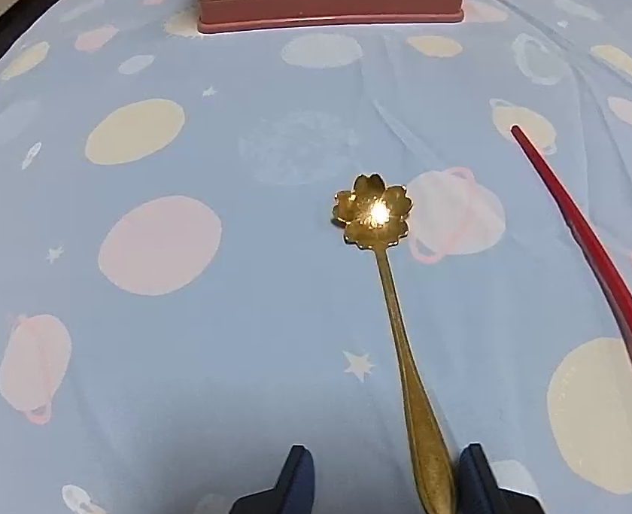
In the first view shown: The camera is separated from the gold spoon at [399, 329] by 5.6 inches.
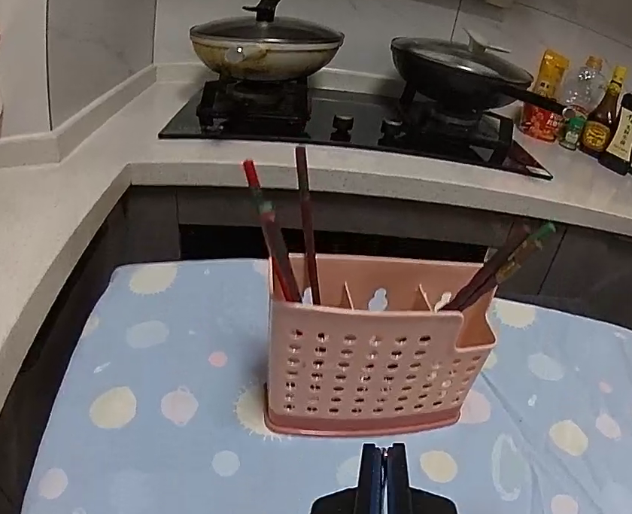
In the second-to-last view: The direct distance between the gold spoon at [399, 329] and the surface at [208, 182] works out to 3.9 inches.
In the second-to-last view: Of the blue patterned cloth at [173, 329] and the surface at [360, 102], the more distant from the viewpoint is the surface at [360, 102].
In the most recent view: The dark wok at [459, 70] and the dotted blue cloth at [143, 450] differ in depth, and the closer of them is the dotted blue cloth.
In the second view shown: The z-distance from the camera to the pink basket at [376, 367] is 13.4 inches.
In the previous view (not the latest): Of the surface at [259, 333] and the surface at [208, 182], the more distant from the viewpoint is the surface at [208, 182].
